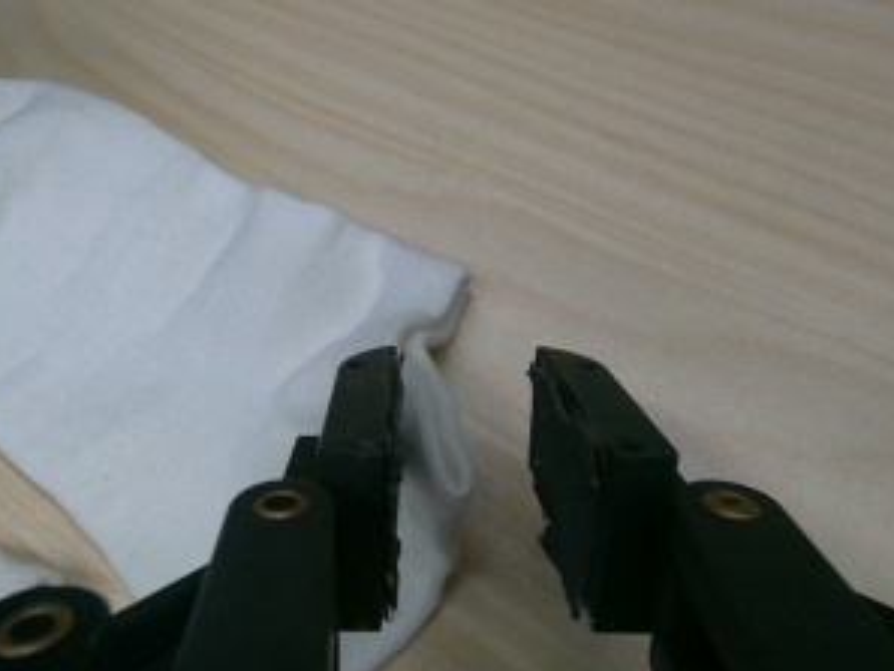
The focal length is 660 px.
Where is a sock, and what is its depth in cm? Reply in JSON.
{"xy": [124, 302], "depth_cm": 14.8}
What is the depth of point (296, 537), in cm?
6.4
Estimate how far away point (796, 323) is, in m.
0.130
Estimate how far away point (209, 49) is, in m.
0.181
